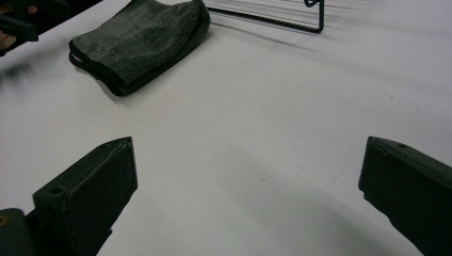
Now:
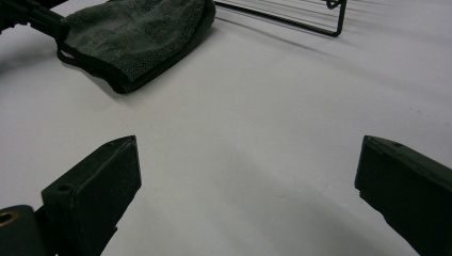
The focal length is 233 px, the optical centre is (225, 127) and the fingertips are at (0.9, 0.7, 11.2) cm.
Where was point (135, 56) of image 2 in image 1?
[132, 61]
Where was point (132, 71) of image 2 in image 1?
[128, 76]
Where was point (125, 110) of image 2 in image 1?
[123, 111]
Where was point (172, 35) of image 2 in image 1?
[167, 42]
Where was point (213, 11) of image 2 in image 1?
[207, 20]
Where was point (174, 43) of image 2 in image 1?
[168, 49]
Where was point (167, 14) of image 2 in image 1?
[167, 22]
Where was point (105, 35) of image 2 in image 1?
[111, 42]
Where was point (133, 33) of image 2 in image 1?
[134, 39]
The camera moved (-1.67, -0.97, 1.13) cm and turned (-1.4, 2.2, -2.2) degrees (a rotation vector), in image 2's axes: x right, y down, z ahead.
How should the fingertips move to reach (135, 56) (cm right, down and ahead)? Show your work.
Match in image 1: (132, 61)
Lens distortion: small, but the shift is too small to rely on once the turn is undone
Depth ≈ 22.6 cm
Right of the camera = (x - centre x) * depth / focal length = (135 - 225) * 22.6 / 233 = -8.7 cm
Down from the camera = (y - centre y) * depth / focal length = (56 - 127) * 22.6 / 233 = -6.9 cm
Offset = (right, down, depth) - fingertips = (-8.7, -6.9, 22.6) - (0.9, 0.7, 11.2) = (-9.6, -7.6, 11.4) cm
Would closing now pinch that exact spot? no
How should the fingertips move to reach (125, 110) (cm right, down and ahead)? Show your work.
Match in image 1: (123, 111)
Lens distortion: small
Without the rotation = (123, 111) rotated by (1.4, -2.2, 2.2) degrees = (113, 101)
Disparity in x = 113 - 125 = -12 px
Pixels from centre = 113 - 225 = -112 px
Depth = (focal length * move right - pixels from centre * move ahead) / disparity = (233 * (-1.67) - (-112) * 1.13) / (-12) = (-389.11 - (-126.56)) / (-12) = -262.55 / (-12) = 21.9 cm
Right of the camera = (x - centre x) * depth / focal length = (125 - 225) * 21.9 / 233 = -9.4 cm
Down from the camera = (y - centre y) * depth / focal length = (110 - 127) * 21.9 / 233 = -1.6 cm
Offset = (right, down, depth) - fingertips = (-9.4, -1.6, 21.9) - (0.9, 0.7, 11.2) = (-10.3, -2.3, 10.7) cm
Would closing now pinch that exact spot? no
